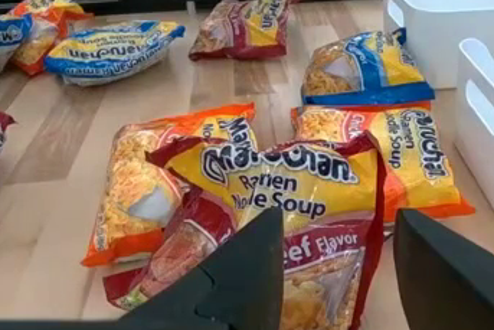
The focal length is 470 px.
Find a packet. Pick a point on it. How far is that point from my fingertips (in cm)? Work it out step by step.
Where the fingertips would meet: at (343, 229), depth ≈ 10.9 cm
Packet: at (363, 72), depth ≈ 40.3 cm
Forward = object depth - fingertip depth = 40.3 - 10.9 = 29.4 cm
Right of the fingertips ≈ 4.6 cm
Down from the fingertips ≈ -8.5 cm
Distance = √(forward² + right² + down²) = √(29.4² + 4.6² + (-8.5)²) = 30.9 cm
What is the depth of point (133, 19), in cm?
69.5
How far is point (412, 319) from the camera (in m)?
0.092
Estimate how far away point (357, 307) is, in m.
0.221
